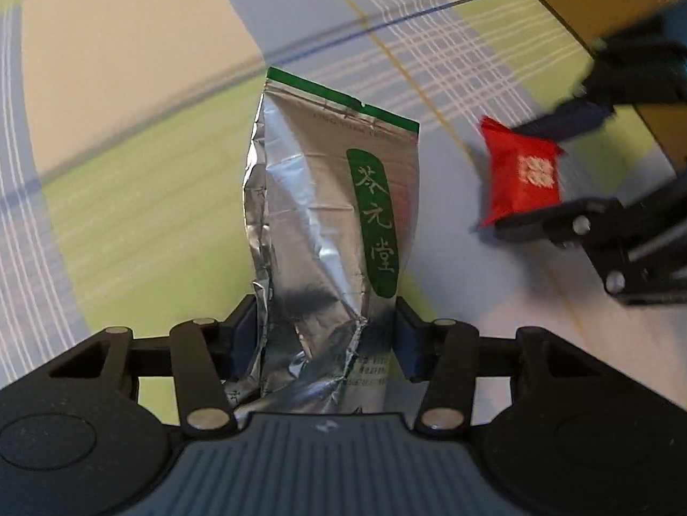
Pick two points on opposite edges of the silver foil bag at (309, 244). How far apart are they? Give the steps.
True size ≈ 5.8 cm
Edges: (249, 243), (410, 248)
Size in pixels = sqrt((410 - 249)^2 + (248 - 243)^2) = 161 px
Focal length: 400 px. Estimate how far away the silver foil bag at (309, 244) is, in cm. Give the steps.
Distance = focal length * true size / size in pixels = 400 * 5.8 / 161 = 14.4 cm
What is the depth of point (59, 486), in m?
0.036
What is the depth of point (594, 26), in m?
0.248
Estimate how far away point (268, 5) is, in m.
0.215
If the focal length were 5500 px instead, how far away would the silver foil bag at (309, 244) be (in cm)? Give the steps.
Distance = focal length * true size / size in pixels = 5500 * 5.8 / 161 = 198.1 cm
